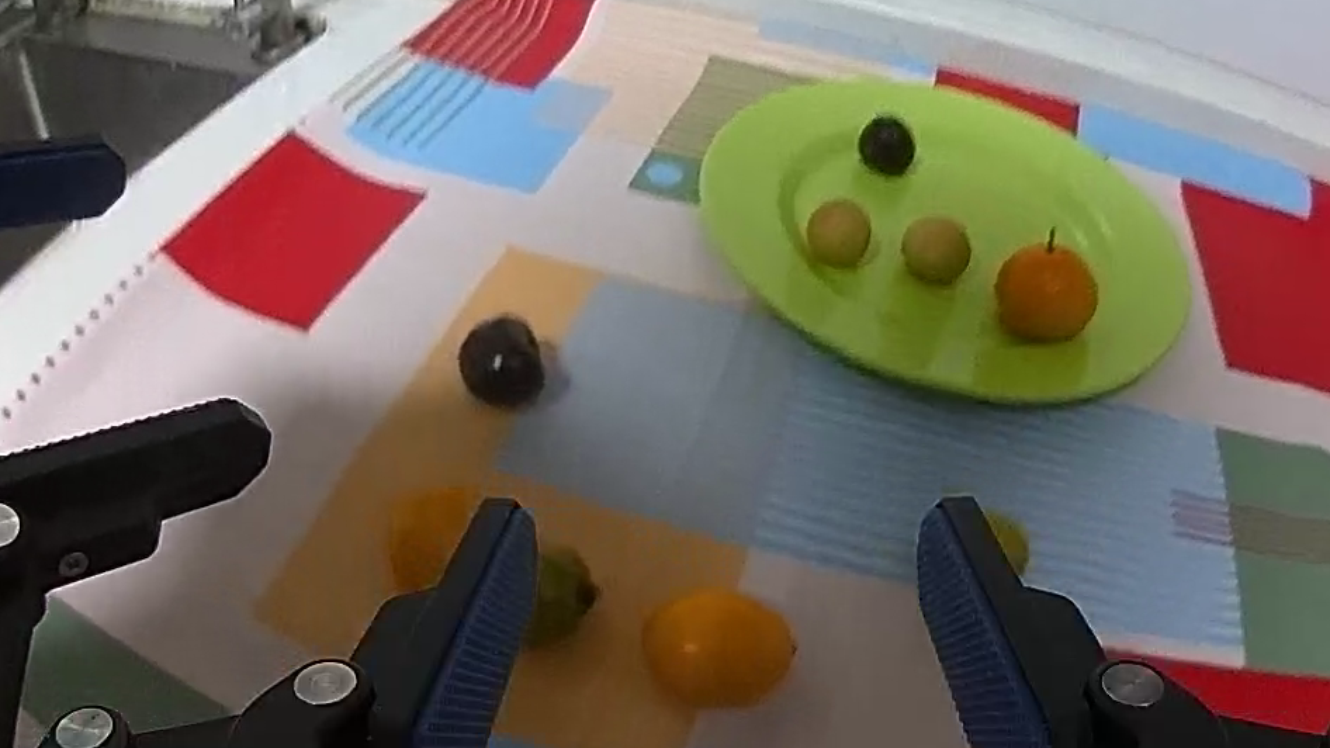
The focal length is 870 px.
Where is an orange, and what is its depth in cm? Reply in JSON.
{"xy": [1049, 290], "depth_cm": 30.4}
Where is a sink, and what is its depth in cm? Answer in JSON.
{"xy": [70, 94], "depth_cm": 53.0}
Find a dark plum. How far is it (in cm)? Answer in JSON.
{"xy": [501, 360], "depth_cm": 26.6}
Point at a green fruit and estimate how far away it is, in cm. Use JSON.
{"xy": [564, 592], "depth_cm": 20.8}
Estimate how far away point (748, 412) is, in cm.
28.9
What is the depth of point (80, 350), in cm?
25.4
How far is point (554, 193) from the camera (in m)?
0.372
